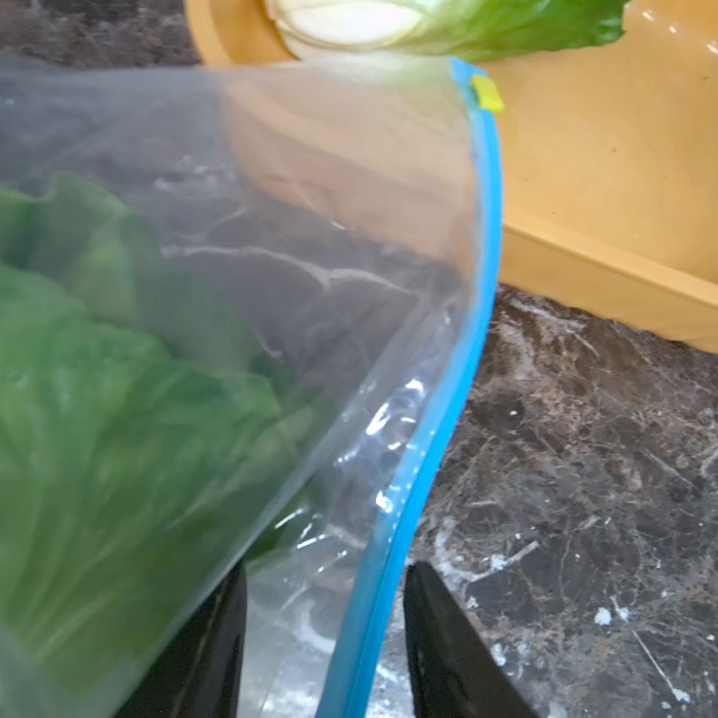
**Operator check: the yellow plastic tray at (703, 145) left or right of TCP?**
Hmm, right.

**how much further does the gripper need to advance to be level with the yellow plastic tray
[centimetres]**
24cm more.

